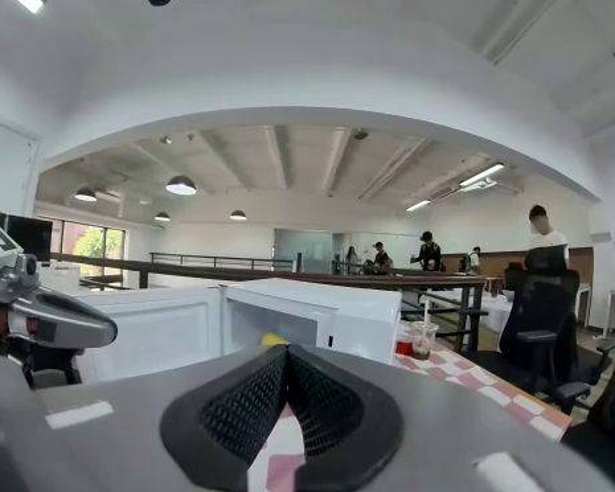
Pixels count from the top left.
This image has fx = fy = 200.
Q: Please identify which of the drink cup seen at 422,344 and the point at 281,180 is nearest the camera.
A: the drink cup seen at 422,344
